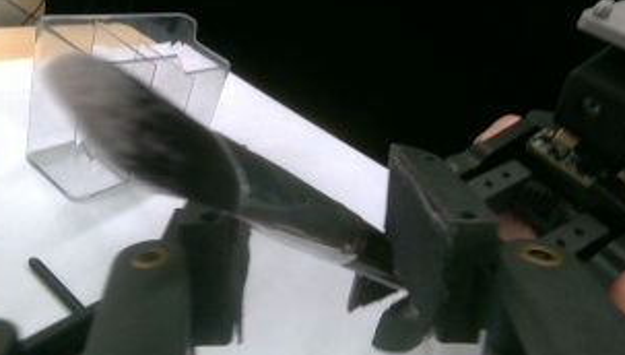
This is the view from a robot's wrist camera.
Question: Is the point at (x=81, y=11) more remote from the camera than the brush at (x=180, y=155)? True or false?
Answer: True.

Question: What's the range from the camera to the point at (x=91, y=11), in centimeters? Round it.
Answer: 120 cm.

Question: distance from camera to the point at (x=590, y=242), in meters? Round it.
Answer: 0.16 m.

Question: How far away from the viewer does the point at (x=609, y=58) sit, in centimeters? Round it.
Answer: 16 cm.

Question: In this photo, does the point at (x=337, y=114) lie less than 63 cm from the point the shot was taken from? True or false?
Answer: False.

